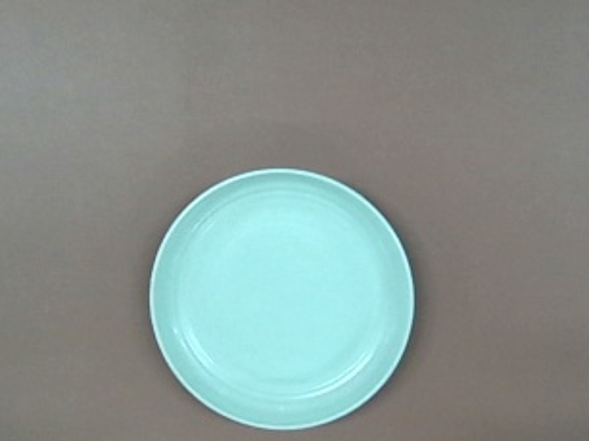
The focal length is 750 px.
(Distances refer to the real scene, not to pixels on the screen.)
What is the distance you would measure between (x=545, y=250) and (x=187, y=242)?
272 millimetres

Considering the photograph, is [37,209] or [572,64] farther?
[37,209]

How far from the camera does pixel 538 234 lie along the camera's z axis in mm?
558

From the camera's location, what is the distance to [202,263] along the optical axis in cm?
57.3

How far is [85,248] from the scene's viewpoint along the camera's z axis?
0.585 metres

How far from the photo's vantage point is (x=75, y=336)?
0.591 metres

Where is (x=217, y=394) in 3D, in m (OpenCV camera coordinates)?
(-0.060, 0.135, 0.570)

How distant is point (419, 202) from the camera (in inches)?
22.17

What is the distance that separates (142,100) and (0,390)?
261 millimetres

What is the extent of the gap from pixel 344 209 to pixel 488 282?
4.89 inches

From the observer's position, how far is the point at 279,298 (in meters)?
0.571

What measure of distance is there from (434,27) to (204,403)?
0.337 m

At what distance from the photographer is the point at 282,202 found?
22.17 inches

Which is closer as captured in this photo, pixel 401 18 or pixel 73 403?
pixel 401 18

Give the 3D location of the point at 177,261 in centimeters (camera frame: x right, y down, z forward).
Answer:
(-8.9, 3.2, 56.6)

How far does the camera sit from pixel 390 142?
1.844ft

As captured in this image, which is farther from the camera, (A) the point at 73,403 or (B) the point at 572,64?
(A) the point at 73,403

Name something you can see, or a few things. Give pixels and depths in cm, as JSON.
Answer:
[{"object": "green plate", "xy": [282, 301], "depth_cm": 57.1}]
